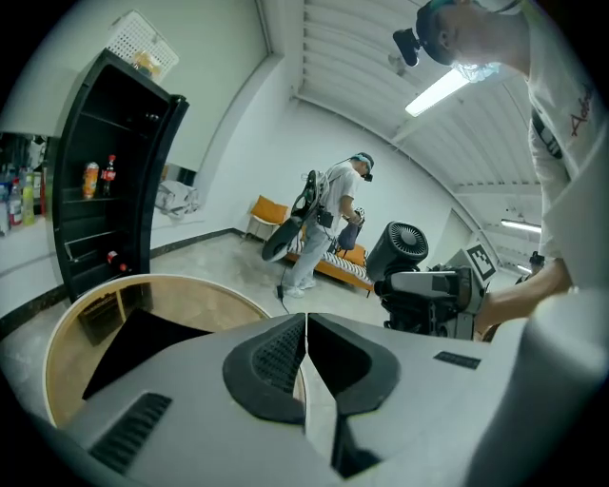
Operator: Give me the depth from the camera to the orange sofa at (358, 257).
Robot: Close to 2.401 meters.
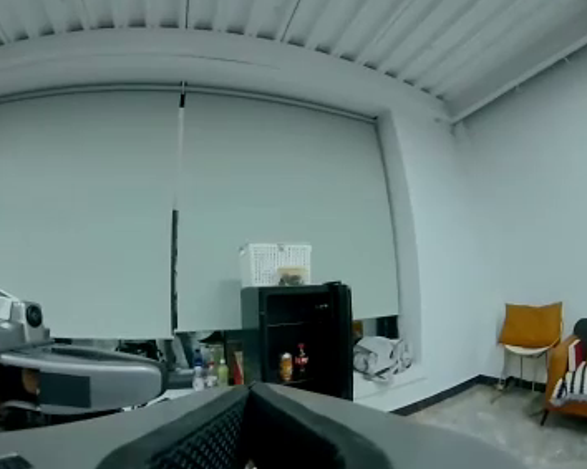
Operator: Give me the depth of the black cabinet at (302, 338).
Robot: Close to 1.203 meters.
